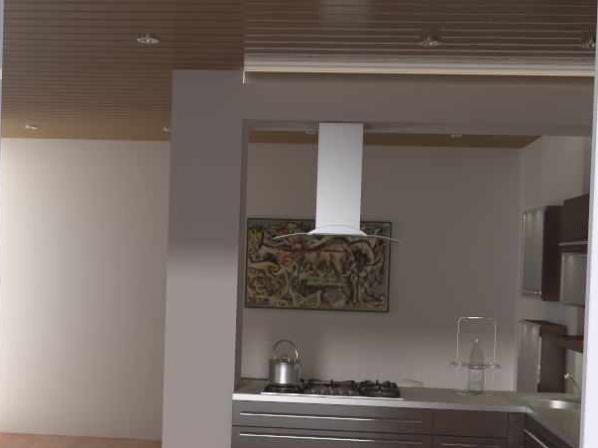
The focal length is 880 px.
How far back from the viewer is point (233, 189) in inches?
194

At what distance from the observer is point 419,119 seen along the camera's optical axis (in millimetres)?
4911

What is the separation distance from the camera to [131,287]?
7874 mm

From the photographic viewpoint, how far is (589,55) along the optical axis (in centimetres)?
445

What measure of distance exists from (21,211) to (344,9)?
16.6 ft

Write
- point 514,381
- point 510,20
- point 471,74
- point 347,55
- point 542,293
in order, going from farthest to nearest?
point 514,381 → point 542,293 → point 471,74 → point 347,55 → point 510,20

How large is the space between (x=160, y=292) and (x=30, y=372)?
1.41 metres

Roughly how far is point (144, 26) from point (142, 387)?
4.50m

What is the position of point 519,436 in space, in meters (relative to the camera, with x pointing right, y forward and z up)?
(1.19, 4.74, -1.15)

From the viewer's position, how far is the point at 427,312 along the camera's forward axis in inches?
306

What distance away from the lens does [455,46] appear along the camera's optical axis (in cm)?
433

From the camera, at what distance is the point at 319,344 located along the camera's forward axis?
780 centimetres

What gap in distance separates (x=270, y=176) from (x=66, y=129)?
181 cm

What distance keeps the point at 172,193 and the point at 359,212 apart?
3.47 ft

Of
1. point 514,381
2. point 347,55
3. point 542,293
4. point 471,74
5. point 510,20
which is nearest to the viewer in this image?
point 510,20

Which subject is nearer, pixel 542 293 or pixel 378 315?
pixel 542 293

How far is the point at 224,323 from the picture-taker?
4.90 meters

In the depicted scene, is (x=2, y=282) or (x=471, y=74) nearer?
(x=471, y=74)

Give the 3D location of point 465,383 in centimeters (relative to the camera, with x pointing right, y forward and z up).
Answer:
(146, 773, -140)

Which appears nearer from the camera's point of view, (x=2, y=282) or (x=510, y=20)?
(x=510, y=20)

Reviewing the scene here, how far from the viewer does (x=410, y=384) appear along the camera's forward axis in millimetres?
6109

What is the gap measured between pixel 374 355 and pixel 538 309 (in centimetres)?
189

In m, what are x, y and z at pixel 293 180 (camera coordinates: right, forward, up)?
(-0.06, 7.87, 0.38)
